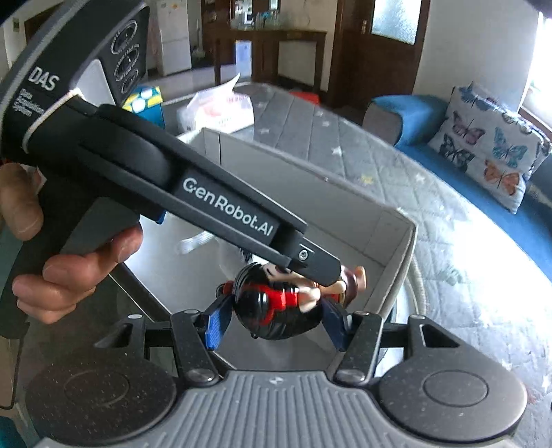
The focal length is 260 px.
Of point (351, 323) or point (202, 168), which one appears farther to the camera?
point (351, 323)

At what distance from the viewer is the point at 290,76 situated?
2.40 meters

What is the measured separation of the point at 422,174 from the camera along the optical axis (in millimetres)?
380

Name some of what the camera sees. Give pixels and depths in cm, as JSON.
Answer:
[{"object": "plastic bag", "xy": [220, 107], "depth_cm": 39.2}]

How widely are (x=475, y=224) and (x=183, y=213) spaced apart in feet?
1.35

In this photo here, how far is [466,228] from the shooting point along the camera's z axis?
0.30 metres

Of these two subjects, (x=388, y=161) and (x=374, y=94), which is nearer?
(x=388, y=161)

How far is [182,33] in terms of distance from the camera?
9.334ft

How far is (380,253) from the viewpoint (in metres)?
0.25

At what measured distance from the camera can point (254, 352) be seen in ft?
0.65

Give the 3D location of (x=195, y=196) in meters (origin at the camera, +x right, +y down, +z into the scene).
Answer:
(-0.025, -0.013, 0.076)

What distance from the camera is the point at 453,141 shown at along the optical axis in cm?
103.8

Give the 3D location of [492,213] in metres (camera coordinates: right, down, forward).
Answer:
(0.967, -0.115, 0.833)

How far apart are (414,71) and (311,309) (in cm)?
200.9

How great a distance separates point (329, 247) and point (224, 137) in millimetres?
179

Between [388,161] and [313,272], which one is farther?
[388,161]

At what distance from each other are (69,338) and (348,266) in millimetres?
305

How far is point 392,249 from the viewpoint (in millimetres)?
238
